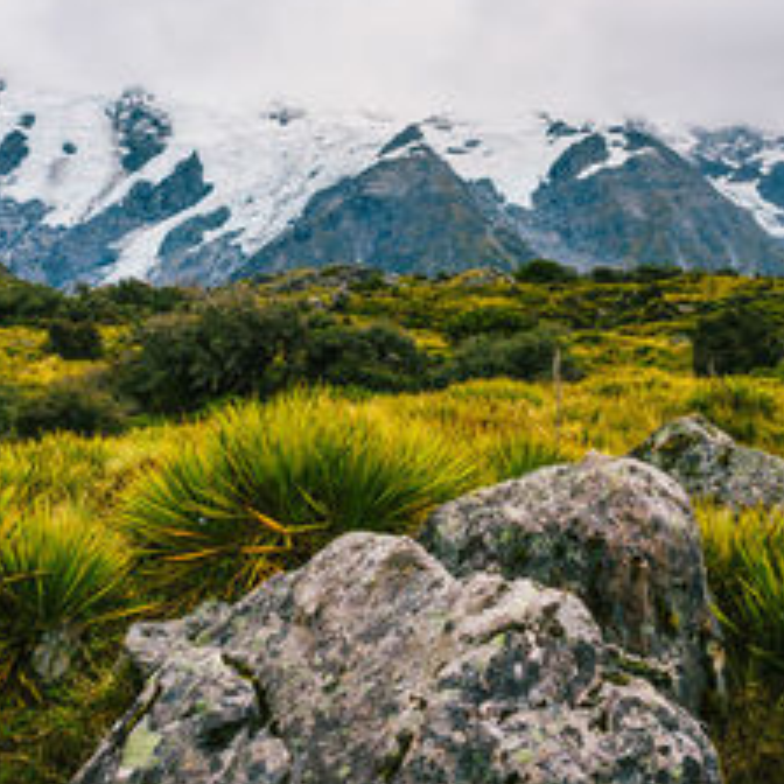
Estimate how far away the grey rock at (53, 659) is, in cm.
380.1
